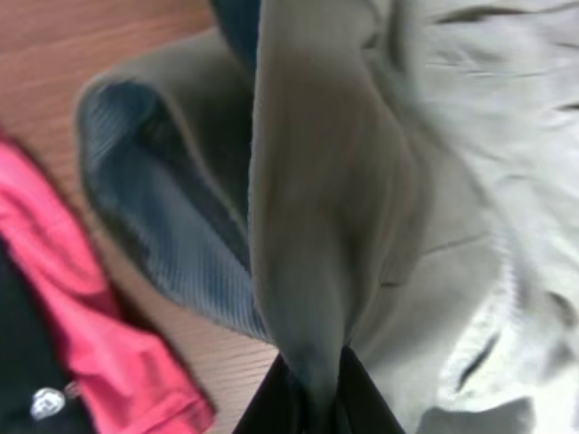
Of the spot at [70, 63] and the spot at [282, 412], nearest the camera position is the spot at [282, 412].
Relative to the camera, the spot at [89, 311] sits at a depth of 27.6 cm.
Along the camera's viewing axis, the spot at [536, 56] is 26.6 cm out.
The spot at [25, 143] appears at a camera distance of 29.0 cm.
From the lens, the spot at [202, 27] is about 28.0 cm away.
